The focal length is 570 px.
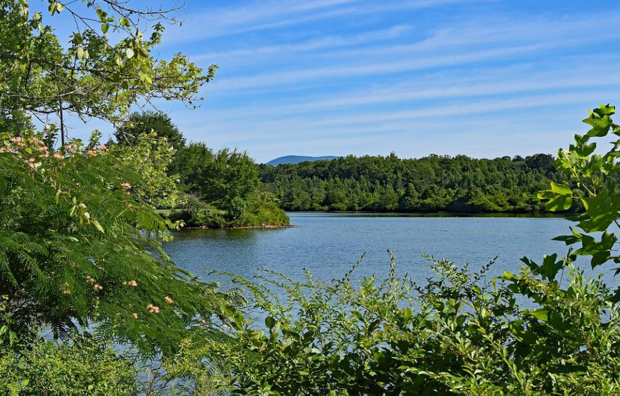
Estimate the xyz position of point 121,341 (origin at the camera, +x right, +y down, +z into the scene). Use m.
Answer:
(-1.39, 1.06, 4.18)

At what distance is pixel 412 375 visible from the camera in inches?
98.0

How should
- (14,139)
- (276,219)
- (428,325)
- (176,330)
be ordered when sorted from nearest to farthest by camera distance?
(428,325)
(176,330)
(14,139)
(276,219)

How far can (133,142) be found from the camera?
14.4 metres

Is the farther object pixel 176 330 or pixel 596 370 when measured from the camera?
pixel 176 330

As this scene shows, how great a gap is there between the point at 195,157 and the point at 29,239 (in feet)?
176

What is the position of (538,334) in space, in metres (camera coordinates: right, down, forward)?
(0.98, 0.58, 2.42)

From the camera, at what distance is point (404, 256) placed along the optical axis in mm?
26266

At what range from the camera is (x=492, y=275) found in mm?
18656

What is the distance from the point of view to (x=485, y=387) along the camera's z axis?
199 cm

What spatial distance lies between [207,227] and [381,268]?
2676 cm

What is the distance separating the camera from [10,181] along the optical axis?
4977 mm

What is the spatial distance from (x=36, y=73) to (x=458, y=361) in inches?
321

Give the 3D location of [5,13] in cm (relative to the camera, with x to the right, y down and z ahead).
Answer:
(-412, -249, 764)

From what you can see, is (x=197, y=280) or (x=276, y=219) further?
(x=276, y=219)

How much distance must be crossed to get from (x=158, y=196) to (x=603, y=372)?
38.5 feet

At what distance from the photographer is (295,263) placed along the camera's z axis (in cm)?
2295

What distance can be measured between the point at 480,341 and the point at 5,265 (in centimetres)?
323

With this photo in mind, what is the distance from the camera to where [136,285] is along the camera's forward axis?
196 inches

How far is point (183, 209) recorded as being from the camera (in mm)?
44531

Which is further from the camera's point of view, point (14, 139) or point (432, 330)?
point (14, 139)

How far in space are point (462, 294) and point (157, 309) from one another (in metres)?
2.79

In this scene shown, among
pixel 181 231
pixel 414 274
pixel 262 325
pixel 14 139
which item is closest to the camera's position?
pixel 14 139
